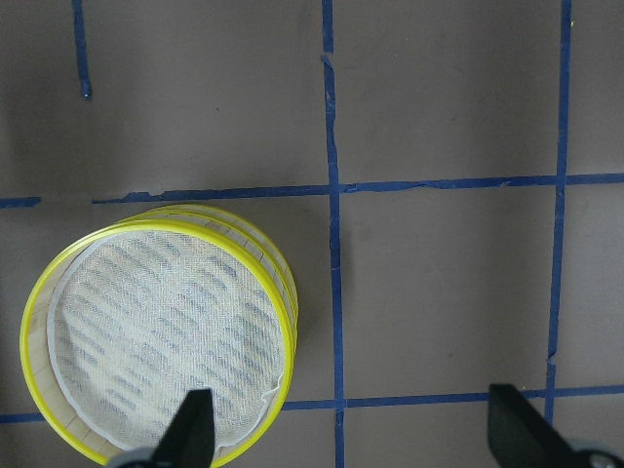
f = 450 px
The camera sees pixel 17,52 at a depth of 0.440 metres.
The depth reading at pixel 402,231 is 0.474 metres.
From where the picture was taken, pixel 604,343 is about 0.498 metres away.
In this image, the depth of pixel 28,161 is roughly 0.456 metres.
